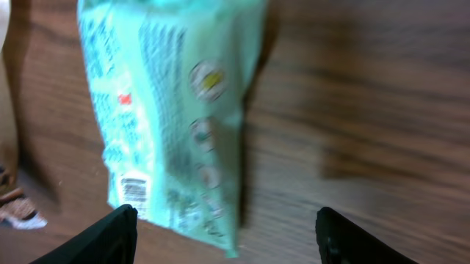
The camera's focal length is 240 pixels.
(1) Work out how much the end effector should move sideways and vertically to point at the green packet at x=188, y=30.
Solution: left: 1.6 cm, then up: 6.9 cm
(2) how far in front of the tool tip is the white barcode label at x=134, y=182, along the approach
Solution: 2.8 cm
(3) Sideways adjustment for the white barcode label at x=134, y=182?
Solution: left: 5.1 cm
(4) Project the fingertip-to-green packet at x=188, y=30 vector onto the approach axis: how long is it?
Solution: 1.9 cm
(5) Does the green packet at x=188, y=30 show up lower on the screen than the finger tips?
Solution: no
